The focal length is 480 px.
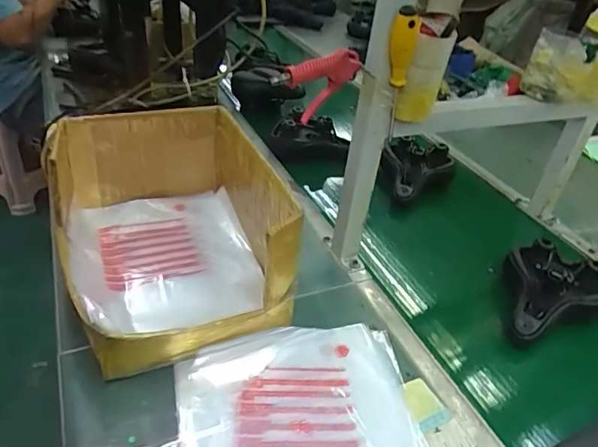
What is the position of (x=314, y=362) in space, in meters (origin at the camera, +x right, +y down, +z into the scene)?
(0.024, 0.214, 0.733)

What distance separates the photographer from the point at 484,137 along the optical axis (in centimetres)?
133.3

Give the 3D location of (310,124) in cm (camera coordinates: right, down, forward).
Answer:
(2.9, -25.0, 120.9)

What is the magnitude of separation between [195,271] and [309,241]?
0.249 m

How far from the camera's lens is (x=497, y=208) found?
115.4cm

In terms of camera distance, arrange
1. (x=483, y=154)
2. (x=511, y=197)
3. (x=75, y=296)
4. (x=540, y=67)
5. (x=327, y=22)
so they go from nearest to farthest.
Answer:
(x=75, y=296)
(x=540, y=67)
(x=511, y=197)
(x=483, y=154)
(x=327, y=22)

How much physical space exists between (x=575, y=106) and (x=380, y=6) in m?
0.432

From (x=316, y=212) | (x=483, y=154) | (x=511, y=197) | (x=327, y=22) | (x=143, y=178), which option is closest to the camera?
(x=143, y=178)

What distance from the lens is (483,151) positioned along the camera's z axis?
1361 millimetres

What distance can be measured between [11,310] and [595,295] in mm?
1577

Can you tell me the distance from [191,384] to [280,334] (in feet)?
0.495

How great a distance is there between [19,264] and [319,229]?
1202 millimetres

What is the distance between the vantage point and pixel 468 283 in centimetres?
116.5

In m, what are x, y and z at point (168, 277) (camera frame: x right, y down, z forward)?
(-0.222, 0.093, 0.814)

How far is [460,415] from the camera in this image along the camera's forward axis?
68.6cm

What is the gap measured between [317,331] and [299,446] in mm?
189

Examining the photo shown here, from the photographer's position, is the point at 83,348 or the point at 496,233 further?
the point at 496,233

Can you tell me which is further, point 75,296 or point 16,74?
point 16,74

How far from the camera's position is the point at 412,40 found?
2.107ft

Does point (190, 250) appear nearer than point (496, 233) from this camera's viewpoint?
Yes

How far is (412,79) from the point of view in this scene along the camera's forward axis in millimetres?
693

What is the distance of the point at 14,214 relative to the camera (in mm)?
1797

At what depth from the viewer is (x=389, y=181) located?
123.7 cm
